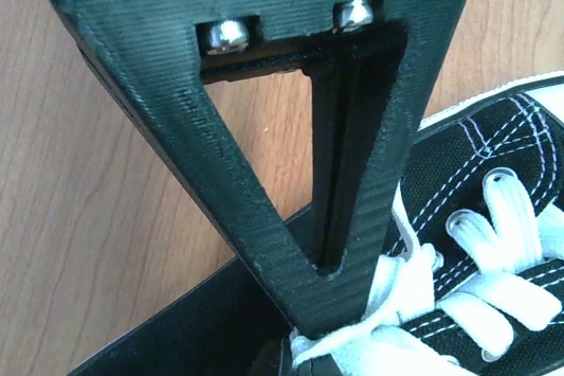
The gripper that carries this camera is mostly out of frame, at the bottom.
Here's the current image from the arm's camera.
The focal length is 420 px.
In the direction the fingers point, how far is the shoe at <505, 274> ahead of the jaws? [centimetres]
=> 1.9 cm
Is the shoe at <505, 274> located at the right of the gripper, in this picture? (Y/N)
=> Y
